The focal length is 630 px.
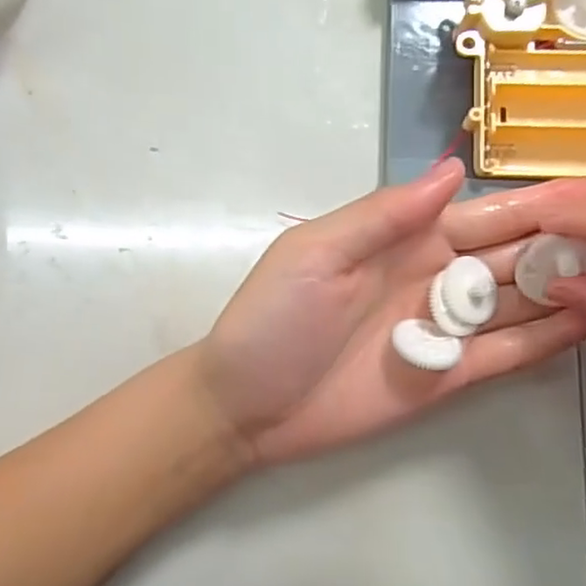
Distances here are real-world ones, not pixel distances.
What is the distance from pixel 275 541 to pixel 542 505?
10.8cm

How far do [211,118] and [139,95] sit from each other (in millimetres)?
35

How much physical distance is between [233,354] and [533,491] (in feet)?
0.478

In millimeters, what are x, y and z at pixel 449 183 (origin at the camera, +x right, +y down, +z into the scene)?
(49, -35, 199)

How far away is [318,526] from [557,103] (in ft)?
0.637

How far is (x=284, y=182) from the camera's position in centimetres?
27.2

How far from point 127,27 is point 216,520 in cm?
21.7

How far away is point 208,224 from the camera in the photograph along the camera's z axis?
271mm

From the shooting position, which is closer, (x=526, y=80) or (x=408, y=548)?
(x=526, y=80)

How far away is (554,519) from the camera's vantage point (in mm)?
271

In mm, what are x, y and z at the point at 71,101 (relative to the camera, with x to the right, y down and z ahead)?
(-101, -87, 272)

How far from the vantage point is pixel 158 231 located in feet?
0.895

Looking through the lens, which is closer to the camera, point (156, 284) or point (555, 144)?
point (555, 144)

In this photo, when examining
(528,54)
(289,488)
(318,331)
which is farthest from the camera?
(289,488)

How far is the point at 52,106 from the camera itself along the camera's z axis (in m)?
0.272

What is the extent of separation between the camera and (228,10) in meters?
0.272

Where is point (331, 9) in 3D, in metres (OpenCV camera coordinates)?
(0.018, -0.128, 0.273)

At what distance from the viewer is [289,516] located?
0.270 metres

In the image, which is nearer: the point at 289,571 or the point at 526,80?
the point at 526,80

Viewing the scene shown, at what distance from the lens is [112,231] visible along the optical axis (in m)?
0.271

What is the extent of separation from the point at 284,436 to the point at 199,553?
0.081m

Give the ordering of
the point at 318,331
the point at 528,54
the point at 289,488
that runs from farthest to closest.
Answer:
the point at 289,488
the point at 528,54
the point at 318,331

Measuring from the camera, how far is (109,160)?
0.273 m
